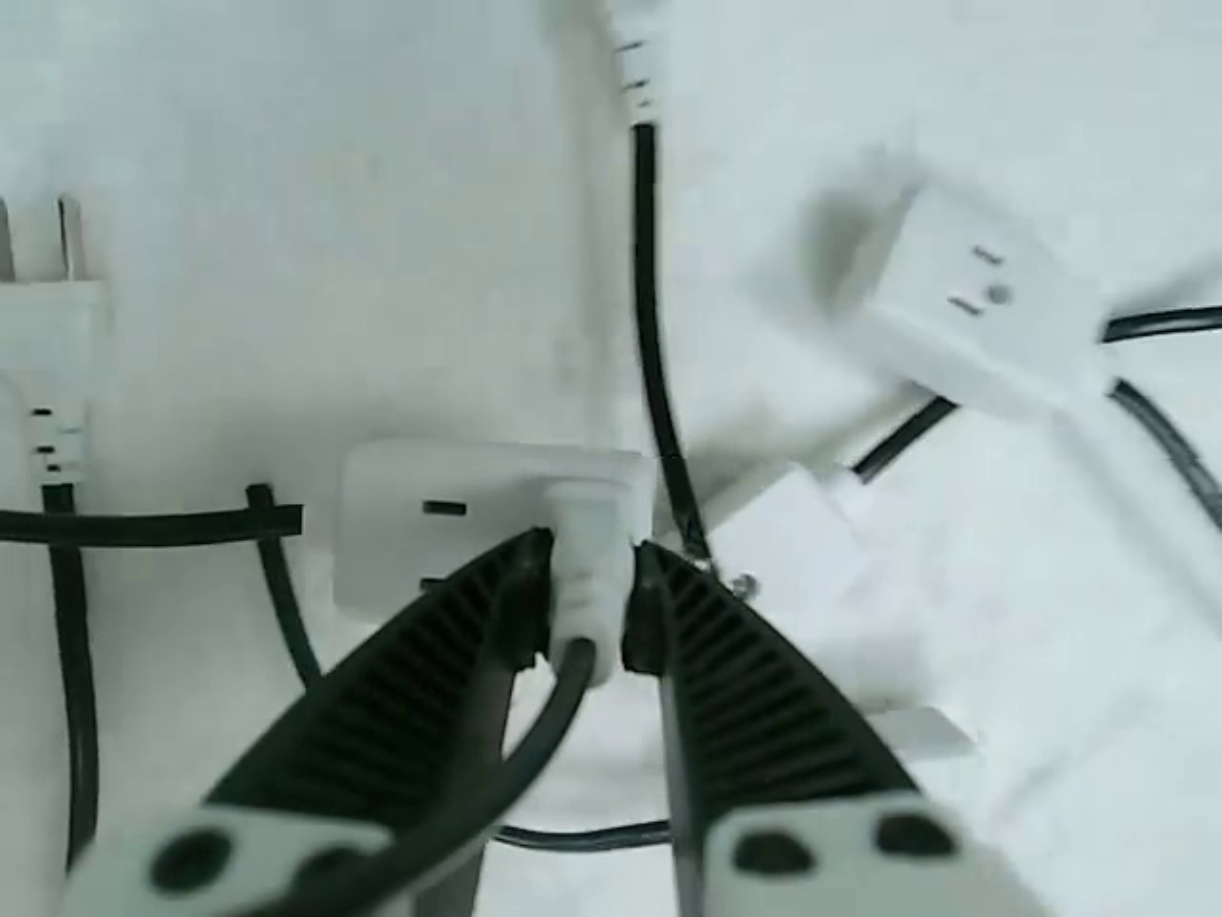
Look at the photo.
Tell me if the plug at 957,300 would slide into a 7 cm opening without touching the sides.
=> Yes
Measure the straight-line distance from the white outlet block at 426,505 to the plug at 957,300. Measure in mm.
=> Straight line: 105 mm.
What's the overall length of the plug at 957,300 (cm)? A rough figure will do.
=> 5 cm or so.
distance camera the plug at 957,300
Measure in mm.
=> Estimated at 164 mm.
